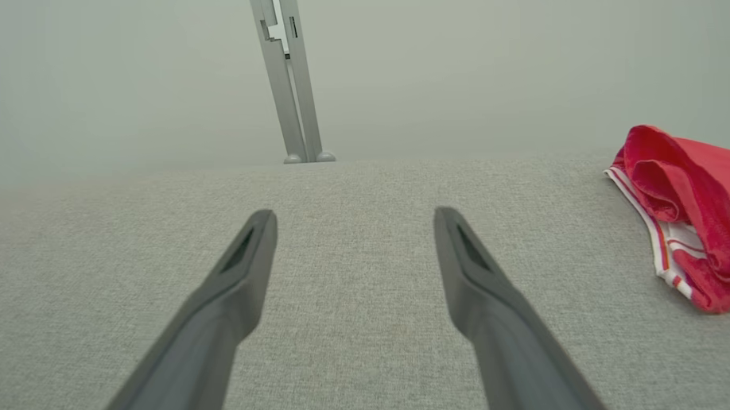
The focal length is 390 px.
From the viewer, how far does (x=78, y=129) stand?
812 mm

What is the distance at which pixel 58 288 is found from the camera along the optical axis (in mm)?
306

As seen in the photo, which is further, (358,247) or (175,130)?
(175,130)

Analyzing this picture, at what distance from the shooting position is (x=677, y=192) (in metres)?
0.280

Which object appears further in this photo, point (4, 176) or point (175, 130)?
point (4, 176)

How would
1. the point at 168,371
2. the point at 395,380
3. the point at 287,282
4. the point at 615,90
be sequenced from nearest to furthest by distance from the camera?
the point at 168,371 < the point at 395,380 < the point at 287,282 < the point at 615,90

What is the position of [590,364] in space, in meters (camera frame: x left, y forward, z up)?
(-0.120, 0.217, -0.085)

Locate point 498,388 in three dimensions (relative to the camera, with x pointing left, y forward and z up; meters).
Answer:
(-0.023, 0.070, -0.032)

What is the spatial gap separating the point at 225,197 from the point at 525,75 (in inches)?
22.05

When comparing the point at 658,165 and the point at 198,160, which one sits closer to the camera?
the point at 658,165

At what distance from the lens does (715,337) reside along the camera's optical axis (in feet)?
0.738

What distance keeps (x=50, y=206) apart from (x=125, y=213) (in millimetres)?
128

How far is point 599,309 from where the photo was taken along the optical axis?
24.6 cm

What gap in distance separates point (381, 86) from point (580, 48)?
34.0cm

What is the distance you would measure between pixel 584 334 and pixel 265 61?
2.189 feet

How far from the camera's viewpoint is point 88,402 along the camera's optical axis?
22.1 centimetres

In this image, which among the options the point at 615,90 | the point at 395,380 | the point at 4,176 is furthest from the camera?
the point at 4,176

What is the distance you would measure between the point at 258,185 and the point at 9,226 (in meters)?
0.290

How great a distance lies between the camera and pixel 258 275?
8.8 cm

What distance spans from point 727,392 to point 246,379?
0.818 feet

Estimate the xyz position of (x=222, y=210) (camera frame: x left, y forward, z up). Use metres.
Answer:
(0.142, 0.382, -0.006)

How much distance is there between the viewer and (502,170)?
1.345ft

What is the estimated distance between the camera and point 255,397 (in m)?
0.217
